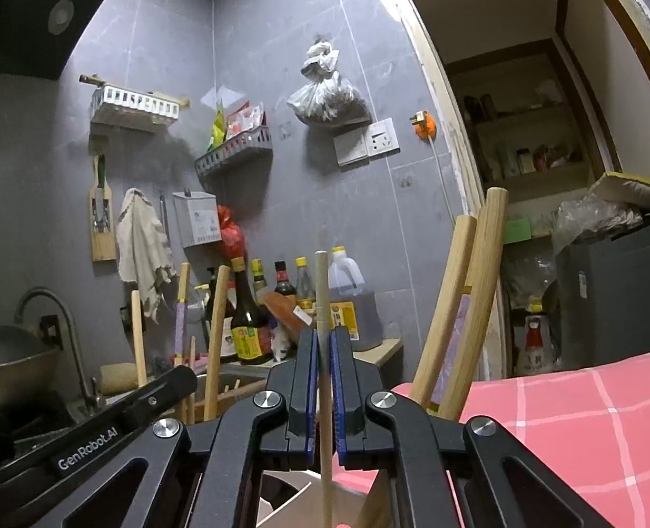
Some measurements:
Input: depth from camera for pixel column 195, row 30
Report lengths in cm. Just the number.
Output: 101.3
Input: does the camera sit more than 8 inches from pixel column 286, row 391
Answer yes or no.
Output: no
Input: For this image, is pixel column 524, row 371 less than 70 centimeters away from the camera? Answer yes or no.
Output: no
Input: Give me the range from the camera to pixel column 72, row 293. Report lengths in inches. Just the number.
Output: 23.5
